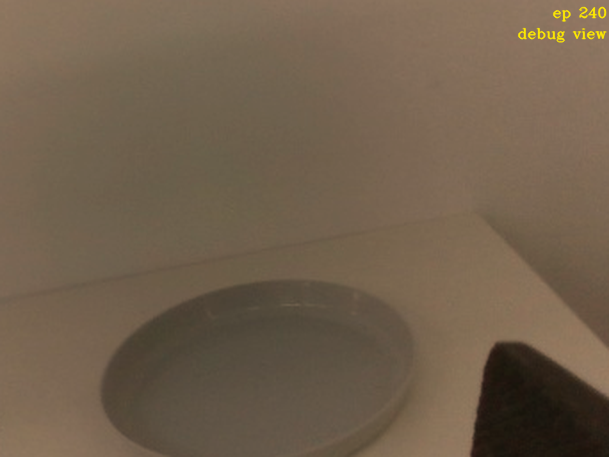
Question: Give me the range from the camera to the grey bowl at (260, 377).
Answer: Approx. 48.7 cm.

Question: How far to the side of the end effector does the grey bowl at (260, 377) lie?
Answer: Right: 3.4 cm.

